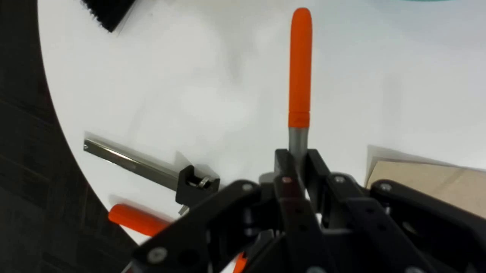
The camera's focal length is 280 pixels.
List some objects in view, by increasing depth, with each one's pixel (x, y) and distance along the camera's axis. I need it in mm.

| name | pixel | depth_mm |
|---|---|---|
| orange handle tool | [301, 37] | 145 |
| brown cardboard piece | [465, 189] | 241 |
| orange handle tool | [142, 222] | 338 |

